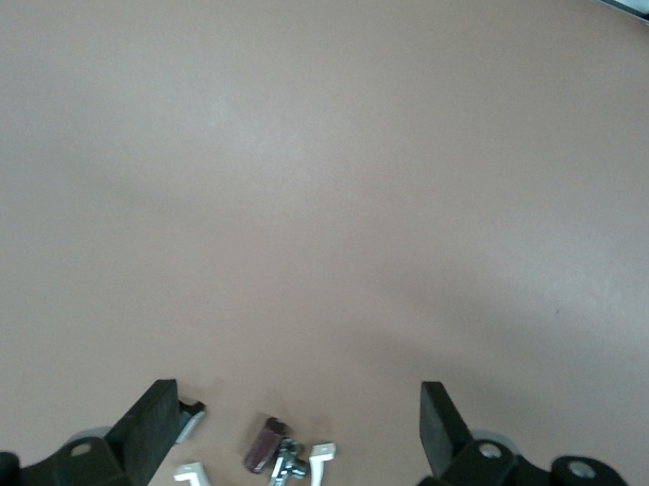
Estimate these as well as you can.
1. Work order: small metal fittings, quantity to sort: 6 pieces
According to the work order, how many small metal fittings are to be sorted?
The work order calls for 6 pieces to be sorted.
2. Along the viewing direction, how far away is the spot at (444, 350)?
476 mm.
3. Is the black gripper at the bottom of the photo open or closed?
The gripper is open.
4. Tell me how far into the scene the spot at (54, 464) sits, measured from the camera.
98 mm.
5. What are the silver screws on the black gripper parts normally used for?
They are normally used to fasten parts together.
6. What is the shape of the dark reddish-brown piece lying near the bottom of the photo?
It is roughly a cylinder.
